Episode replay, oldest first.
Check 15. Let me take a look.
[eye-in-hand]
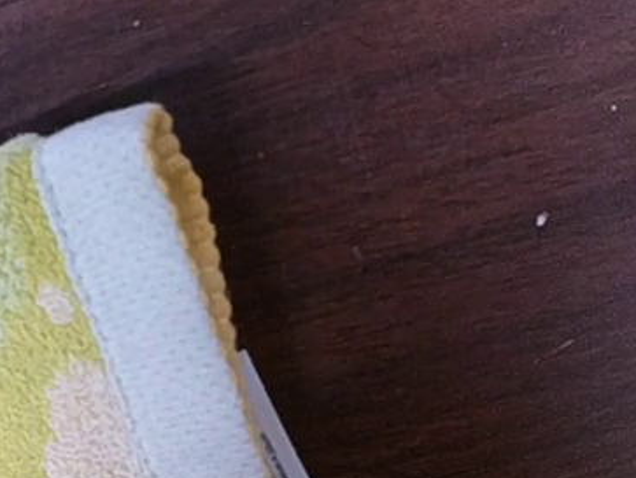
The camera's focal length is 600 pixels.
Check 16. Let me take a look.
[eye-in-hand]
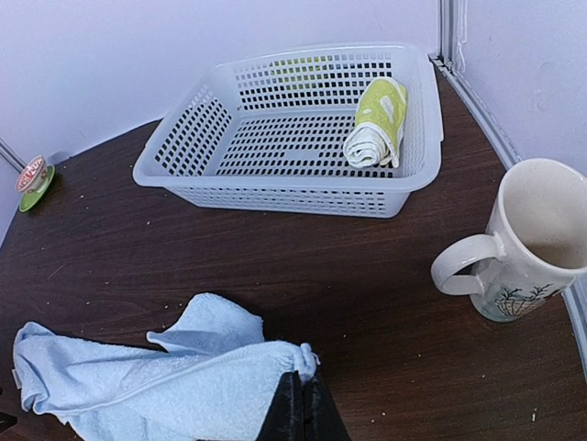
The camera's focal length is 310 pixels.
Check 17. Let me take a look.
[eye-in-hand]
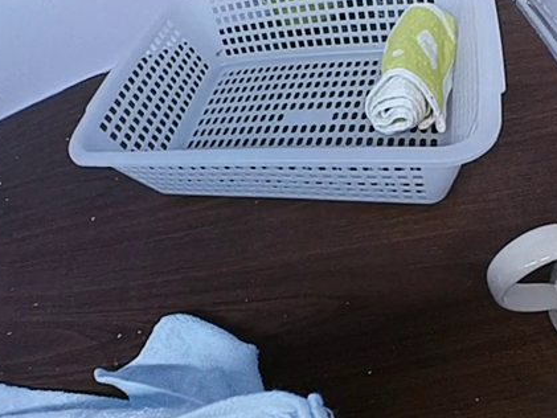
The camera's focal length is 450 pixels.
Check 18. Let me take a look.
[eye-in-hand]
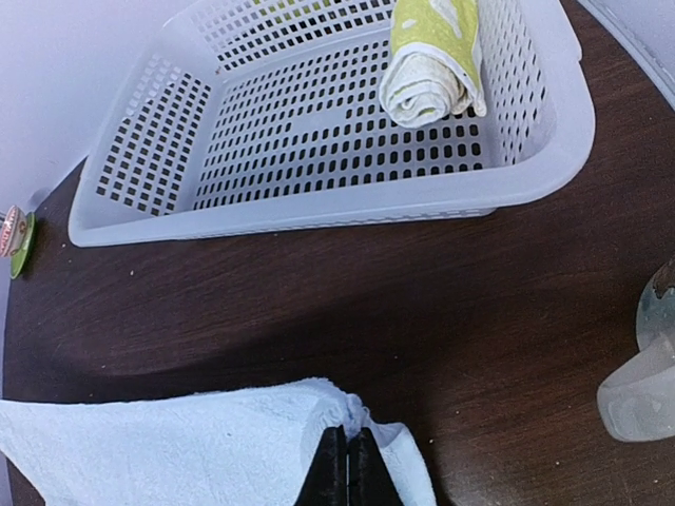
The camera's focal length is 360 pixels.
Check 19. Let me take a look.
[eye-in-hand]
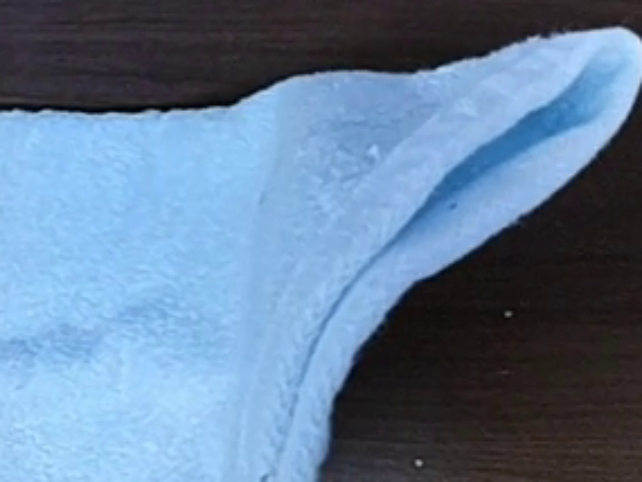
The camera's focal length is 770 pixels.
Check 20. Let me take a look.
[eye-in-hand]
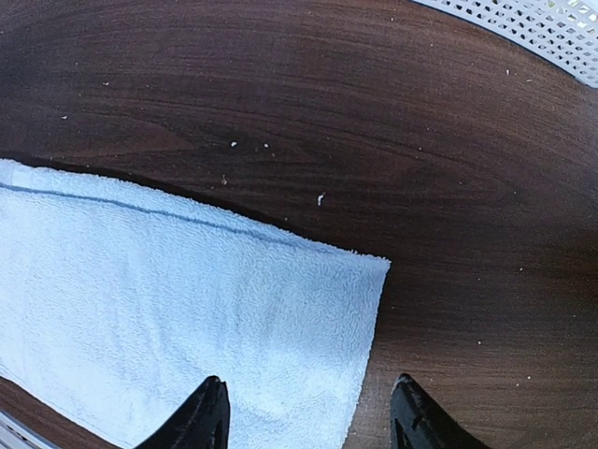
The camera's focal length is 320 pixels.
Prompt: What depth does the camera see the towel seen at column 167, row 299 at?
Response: 17.5 cm or so.

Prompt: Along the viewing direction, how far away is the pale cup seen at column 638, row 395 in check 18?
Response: It's about 6.4 cm away.

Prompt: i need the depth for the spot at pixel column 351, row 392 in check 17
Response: Somewhere near 28.3 cm.

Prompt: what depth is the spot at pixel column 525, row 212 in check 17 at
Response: Maybe 31.1 cm.

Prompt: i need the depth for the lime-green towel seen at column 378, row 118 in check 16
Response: Approximately 33.1 cm.

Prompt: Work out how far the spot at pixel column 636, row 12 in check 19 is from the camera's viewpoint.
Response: 27.1 cm.

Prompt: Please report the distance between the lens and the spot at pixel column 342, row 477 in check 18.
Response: About 6.7 cm from the camera.

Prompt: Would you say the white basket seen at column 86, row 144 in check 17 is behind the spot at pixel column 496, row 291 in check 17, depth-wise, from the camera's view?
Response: yes

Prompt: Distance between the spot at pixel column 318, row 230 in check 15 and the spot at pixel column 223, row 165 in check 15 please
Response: approx 1.8 cm

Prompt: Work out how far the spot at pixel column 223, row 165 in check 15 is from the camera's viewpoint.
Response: 9.1 cm or so.

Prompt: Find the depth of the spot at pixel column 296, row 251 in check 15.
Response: 9.0 cm from the camera.

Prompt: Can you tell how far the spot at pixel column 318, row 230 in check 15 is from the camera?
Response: Somewhere near 9.0 cm.

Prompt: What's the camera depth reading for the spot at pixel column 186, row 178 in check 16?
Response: About 30.8 cm from the camera.

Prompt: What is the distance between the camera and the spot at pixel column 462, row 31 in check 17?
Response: Its depth is about 37.0 cm.

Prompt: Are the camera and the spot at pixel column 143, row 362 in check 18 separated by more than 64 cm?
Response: no

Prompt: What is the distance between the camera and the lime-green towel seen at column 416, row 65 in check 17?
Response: 33.1 cm.

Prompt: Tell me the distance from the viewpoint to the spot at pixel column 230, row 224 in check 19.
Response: Approximately 27.1 cm.

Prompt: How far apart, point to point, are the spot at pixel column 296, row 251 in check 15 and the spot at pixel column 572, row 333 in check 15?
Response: About 4.5 cm.

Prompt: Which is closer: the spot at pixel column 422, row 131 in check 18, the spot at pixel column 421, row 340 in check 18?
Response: The spot at pixel column 421, row 340 in check 18 is closest.

